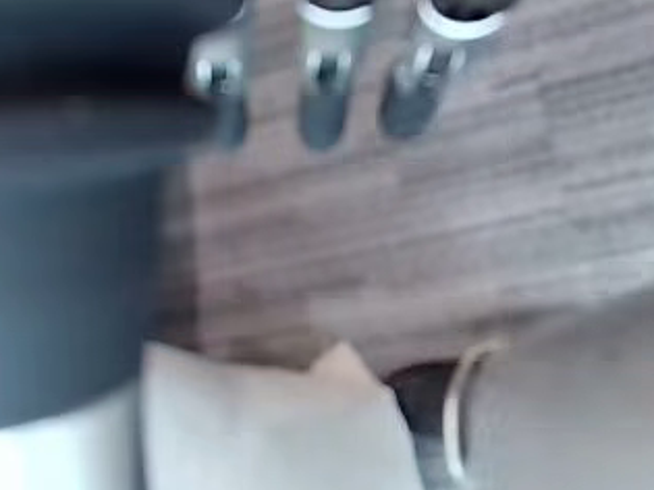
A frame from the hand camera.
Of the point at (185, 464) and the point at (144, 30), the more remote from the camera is the point at (185, 464).
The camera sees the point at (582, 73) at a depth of 57.7 centimeters.
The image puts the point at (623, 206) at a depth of 53.9 centimeters.
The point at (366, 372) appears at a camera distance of 54.5 centimeters.
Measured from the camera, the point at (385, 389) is 53.6 centimeters away.
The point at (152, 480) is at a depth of 28.0 centimeters.
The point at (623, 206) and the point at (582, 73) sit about 12.2 centimeters from each other.
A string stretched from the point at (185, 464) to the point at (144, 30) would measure 27.5 centimeters.
